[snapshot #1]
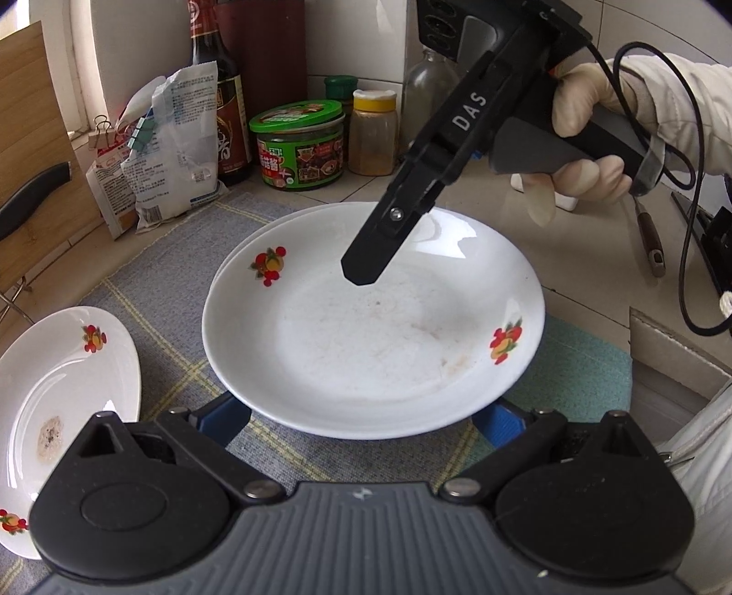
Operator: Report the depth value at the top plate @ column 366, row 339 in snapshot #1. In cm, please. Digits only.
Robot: 17.7
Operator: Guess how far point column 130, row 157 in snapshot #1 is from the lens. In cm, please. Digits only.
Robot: 24.7
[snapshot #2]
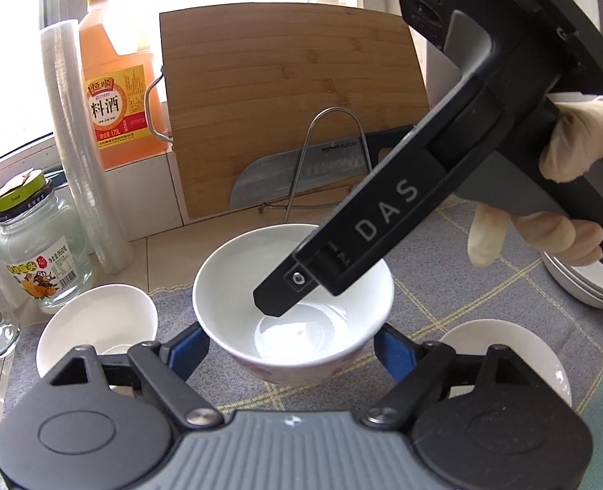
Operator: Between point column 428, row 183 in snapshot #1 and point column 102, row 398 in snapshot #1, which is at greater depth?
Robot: point column 102, row 398 in snapshot #1
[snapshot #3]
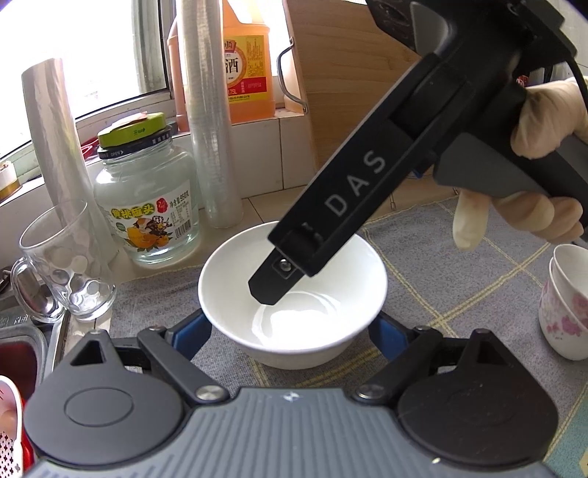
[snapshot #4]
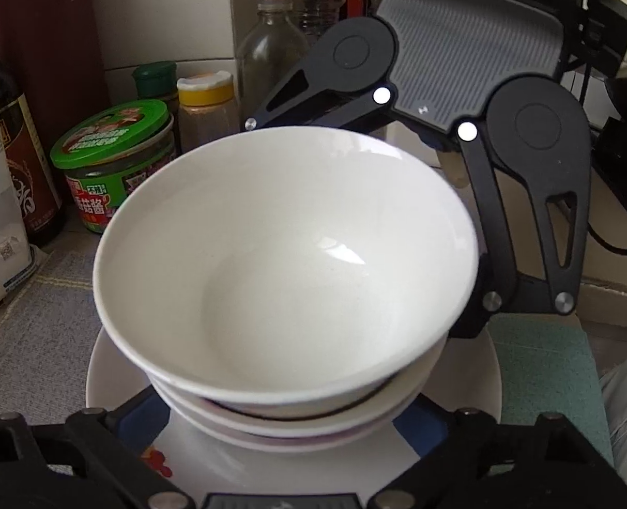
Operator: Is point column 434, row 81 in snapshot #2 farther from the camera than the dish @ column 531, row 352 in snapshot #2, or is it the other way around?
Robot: point column 434, row 81 in snapshot #2
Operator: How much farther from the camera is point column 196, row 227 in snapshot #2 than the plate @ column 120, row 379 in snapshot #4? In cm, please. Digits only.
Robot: 25.9
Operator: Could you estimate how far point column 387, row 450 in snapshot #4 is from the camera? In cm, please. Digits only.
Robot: 14.6
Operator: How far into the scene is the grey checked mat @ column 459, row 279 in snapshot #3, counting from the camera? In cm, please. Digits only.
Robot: 22.9
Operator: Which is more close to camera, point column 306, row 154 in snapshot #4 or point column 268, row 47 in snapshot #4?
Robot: point column 306, row 154 in snapshot #4
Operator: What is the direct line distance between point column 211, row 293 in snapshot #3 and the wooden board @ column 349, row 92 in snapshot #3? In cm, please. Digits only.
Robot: 27.6
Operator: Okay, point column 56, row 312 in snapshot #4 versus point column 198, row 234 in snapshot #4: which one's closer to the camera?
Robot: point column 198, row 234 in snapshot #4
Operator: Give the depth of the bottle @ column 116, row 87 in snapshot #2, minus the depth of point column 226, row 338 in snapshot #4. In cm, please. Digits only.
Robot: 15.8
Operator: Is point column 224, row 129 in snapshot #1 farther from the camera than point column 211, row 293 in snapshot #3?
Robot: Yes
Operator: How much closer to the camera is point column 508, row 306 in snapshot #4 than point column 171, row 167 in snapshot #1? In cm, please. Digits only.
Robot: 15.3
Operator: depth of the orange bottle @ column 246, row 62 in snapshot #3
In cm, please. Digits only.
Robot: 28.5
